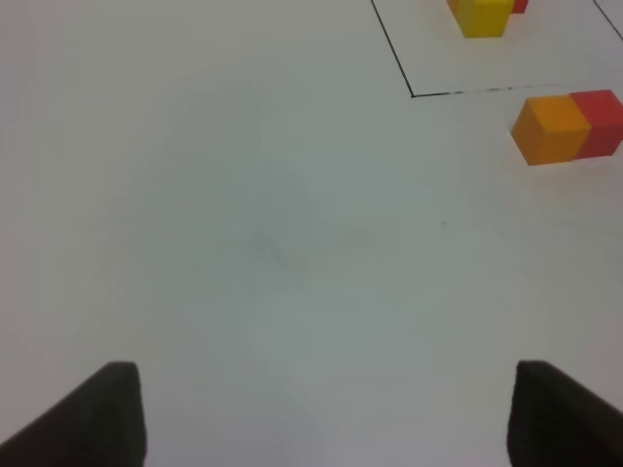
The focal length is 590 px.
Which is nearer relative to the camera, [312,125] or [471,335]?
[471,335]

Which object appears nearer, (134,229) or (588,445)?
(588,445)

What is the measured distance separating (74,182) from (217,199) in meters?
0.111

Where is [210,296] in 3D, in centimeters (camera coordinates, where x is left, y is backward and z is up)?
(6.8, -40.3, -4.5)

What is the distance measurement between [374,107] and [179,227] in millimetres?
204

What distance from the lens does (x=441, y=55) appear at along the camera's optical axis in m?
0.568

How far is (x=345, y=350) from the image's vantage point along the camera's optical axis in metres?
0.383

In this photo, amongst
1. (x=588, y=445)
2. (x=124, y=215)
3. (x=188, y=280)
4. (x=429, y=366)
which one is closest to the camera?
(x=588, y=445)

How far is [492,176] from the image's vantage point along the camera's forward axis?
47.8 cm

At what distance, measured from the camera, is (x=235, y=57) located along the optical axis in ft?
1.818

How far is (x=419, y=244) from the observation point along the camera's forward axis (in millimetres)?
436

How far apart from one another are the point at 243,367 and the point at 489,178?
0.248 meters

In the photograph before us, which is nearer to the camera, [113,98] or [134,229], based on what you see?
[134,229]

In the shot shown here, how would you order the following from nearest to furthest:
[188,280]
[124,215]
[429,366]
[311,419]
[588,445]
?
[588,445]
[311,419]
[429,366]
[188,280]
[124,215]

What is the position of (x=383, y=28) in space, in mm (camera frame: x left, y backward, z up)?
(-72, -590, 200)

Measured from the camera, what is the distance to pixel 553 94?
54.0 cm

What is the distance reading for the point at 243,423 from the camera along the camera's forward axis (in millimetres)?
353

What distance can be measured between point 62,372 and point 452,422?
23.9 centimetres

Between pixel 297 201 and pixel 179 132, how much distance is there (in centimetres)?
12.1

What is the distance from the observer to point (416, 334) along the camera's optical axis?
0.392m

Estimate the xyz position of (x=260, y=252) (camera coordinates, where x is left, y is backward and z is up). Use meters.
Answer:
(0.036, -0.426, -0.016)

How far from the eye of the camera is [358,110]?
1.700ft

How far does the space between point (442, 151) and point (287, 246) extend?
161mm
